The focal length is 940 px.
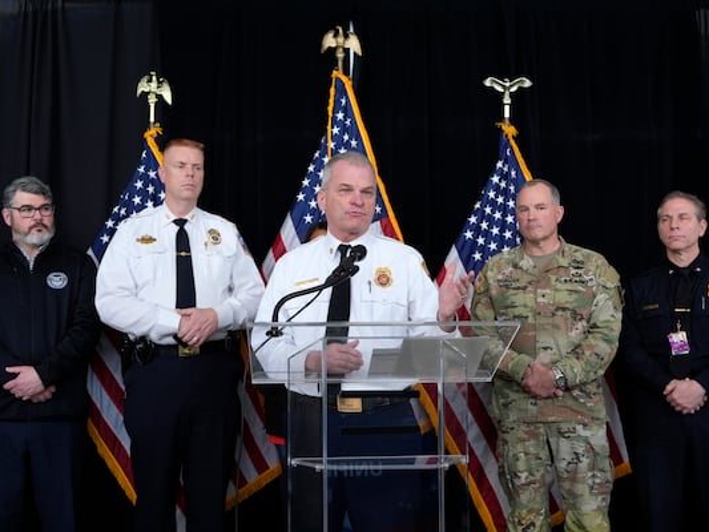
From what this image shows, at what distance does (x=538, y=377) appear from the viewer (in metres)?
3.43

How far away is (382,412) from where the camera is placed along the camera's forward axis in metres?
2.30

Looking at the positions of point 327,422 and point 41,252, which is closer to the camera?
point 327,422

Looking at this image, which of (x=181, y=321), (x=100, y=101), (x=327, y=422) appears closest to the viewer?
(x=327, y=422)

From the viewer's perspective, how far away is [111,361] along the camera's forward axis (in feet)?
13.4

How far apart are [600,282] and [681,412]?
640 millimetres

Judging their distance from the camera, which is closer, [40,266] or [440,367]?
[440,367]

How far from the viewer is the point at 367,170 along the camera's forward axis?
10.1ft

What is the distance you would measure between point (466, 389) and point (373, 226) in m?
1.78

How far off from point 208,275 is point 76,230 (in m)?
1.04

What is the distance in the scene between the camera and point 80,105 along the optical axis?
451cm

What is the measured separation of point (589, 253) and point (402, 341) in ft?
5.46

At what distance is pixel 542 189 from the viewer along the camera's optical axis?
362cm

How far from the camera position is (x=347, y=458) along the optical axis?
2.24 metres

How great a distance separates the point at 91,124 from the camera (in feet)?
14.8

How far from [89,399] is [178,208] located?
0.95 m

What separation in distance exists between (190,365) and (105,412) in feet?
2.41

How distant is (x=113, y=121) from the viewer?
4.52 meters

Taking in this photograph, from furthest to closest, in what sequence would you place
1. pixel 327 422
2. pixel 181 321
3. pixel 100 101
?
pixel 100 101 → pixel 181 321 → pixel 327 422

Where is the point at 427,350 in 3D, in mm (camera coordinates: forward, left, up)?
(2244, -175, -202)

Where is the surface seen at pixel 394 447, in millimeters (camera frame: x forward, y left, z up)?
(2275, -97, -440)

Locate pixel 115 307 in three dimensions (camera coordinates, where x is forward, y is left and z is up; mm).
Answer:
(3536, 900, -158)
